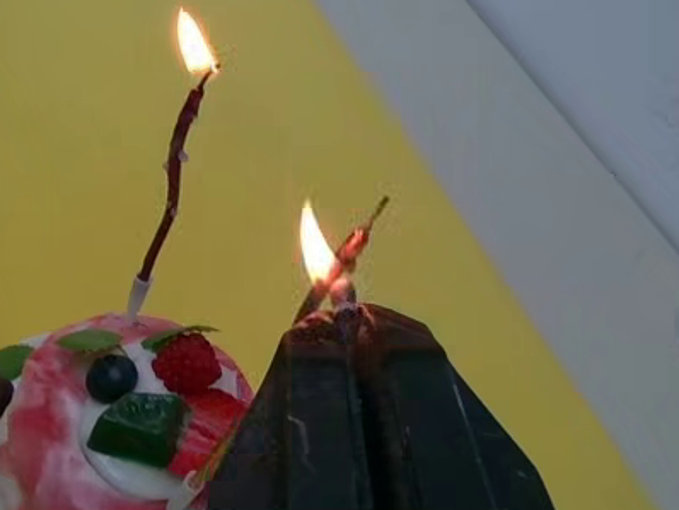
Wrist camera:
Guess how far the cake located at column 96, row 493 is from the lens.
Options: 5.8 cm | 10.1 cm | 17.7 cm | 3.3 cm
17.7 cm
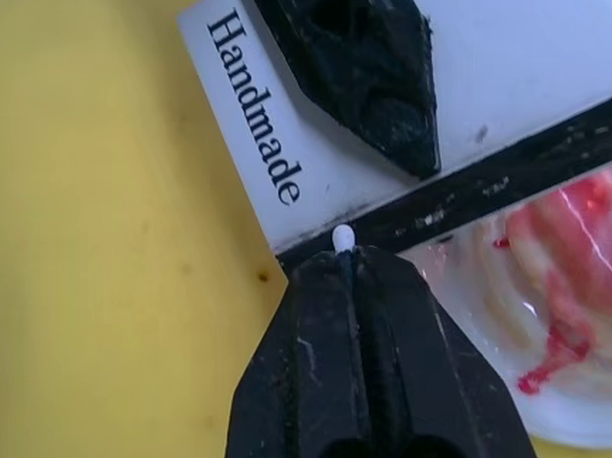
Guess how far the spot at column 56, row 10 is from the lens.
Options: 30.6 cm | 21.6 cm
21.6 cm
